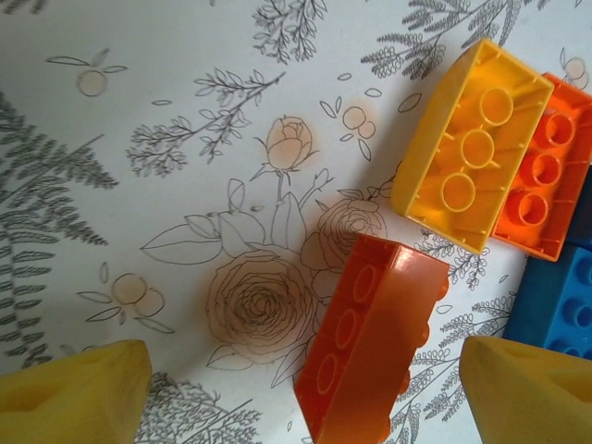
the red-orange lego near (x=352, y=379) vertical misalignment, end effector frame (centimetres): 1.1 down
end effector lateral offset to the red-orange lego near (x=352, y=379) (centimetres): 1.3 right
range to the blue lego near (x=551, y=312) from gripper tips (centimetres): 10.0
